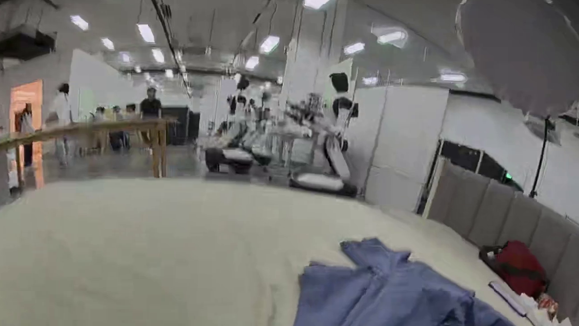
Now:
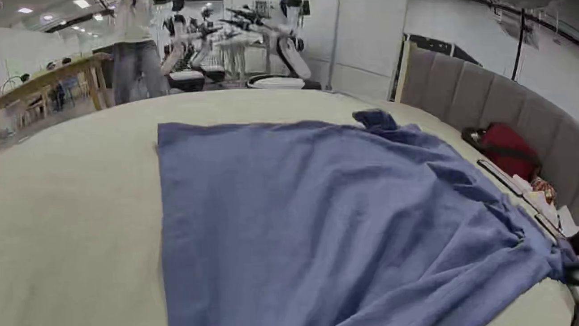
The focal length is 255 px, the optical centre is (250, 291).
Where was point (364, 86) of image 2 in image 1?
[395, 193]
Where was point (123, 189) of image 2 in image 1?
[196, 289]
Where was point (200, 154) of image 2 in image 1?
[261, 270]
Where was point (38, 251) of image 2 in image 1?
[117, 324]
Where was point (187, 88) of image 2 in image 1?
[236, 167]
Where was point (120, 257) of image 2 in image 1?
out of view
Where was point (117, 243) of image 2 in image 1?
out of view
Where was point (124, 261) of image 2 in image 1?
out of view
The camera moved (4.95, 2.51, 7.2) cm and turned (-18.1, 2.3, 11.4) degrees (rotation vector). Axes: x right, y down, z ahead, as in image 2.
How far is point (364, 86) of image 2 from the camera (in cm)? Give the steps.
In image 1: (395, 193)
Lens distortion: too large to triangulate
Estimated depth ~ 209.5 cm
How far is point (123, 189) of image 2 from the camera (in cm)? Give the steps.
In image 1: (196, 289)
Lens distortion: too large to triangulate
Estimated depth ~ 25.9 cm
